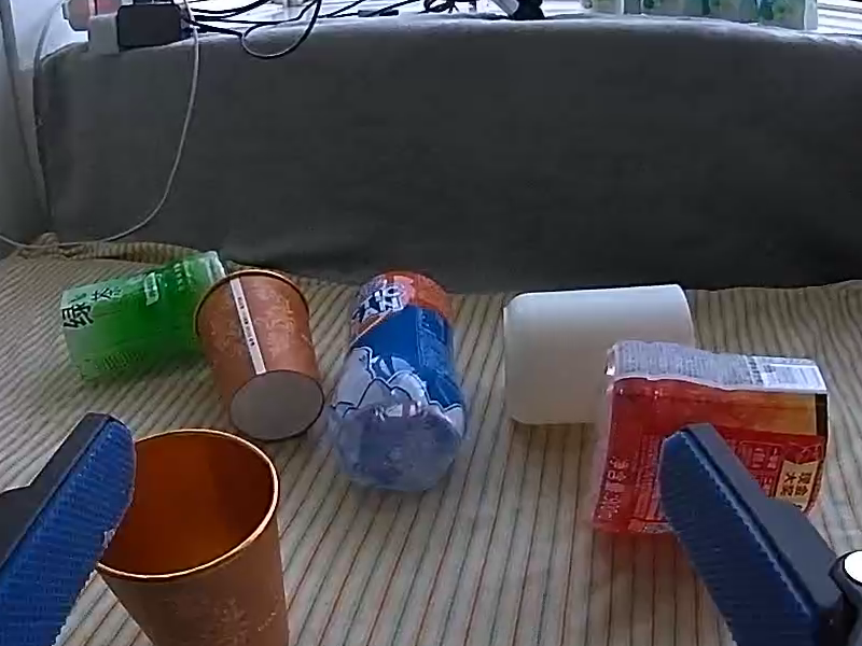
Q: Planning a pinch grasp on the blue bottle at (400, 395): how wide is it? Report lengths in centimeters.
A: 6.2 cm or so.
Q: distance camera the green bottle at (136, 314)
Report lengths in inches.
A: Around 16.7 in.
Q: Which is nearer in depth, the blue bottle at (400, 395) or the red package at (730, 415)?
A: The red package.
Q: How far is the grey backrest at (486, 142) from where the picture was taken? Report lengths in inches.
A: 20.9 in from the camera.
